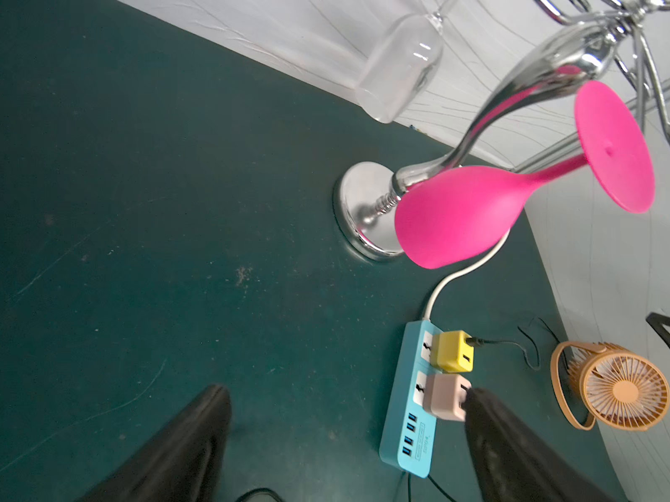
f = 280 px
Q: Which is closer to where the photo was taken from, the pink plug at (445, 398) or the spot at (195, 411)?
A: I'd say the spot at (195, 411).
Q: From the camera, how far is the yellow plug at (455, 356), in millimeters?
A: Around 331 millimeters.
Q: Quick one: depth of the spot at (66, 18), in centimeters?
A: Depth: 29.5 centimeters.
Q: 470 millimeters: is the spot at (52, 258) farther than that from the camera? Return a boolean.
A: False
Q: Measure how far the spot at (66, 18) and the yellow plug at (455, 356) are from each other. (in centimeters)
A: Roughly 53.8 centimeters.
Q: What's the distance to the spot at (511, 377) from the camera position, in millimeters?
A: 467 millimeters.
